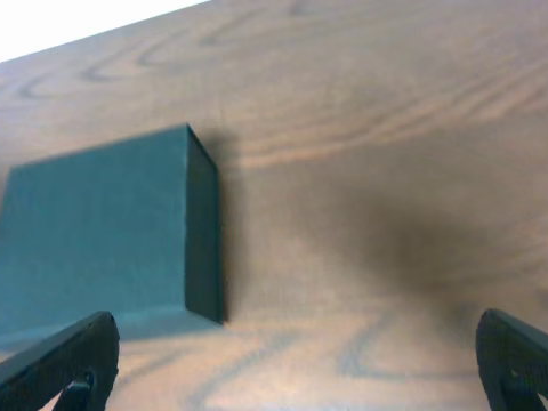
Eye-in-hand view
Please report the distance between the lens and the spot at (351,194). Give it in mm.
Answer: 377 mm
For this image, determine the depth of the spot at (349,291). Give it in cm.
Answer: 33.4 cm
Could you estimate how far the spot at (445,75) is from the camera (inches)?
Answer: 16.2 in
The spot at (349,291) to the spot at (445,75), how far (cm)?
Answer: 27.1 cm
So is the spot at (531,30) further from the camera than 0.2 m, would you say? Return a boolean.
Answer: True
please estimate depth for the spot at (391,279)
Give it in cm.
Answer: 33.0 cm
